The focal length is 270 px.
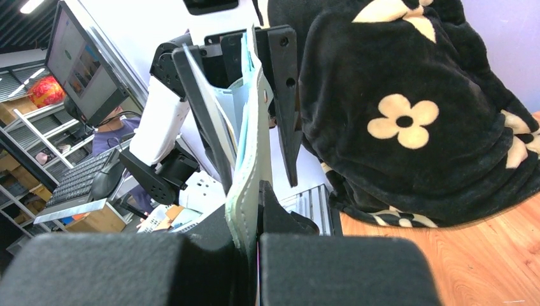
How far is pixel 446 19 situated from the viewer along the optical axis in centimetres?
45.6

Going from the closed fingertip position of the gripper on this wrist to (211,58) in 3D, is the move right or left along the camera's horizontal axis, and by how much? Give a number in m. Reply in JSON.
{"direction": "left", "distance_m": 0.041}

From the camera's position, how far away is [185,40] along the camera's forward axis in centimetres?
32.3

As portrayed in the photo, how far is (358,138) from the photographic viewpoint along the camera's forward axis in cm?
50.3

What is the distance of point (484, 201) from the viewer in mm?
462

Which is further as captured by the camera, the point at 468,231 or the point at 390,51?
the point at 468,231

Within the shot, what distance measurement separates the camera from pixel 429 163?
1.535 feet

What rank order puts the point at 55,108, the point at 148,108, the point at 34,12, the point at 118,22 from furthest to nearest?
the point at 55,108
the point at 34,12
the point at 118,22
the point at 148,108

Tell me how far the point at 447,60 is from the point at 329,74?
0.195 metres

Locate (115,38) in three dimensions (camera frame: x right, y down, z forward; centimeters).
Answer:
(-37.7, -27.9, 67.4)

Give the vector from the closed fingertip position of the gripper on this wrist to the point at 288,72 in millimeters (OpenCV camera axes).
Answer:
(22, -82, 70)

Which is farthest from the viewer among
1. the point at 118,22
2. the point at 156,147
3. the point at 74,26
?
the point at 118,22

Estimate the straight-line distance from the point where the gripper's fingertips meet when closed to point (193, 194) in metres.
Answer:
0.361

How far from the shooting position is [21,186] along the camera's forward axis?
12.614 ft

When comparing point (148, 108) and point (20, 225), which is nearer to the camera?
point (148, 108)

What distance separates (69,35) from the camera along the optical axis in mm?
567

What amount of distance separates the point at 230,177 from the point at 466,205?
45.6 cm

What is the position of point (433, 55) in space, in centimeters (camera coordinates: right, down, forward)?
(26.4, -15.3, 43.1)

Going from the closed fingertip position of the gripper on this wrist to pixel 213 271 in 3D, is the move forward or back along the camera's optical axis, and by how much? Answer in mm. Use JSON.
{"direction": "back", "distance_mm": 100}

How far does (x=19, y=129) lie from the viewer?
3558mm

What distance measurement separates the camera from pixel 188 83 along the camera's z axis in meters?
0.211

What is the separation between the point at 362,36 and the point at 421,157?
8.88 inches

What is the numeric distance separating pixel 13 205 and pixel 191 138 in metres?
4.652

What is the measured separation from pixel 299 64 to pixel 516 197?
1.415 feet

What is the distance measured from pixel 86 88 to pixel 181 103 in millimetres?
440

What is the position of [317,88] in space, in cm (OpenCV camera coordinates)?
(8.9, -11.2, 48.7)

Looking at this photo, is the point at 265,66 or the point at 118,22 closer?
the point at 265,66
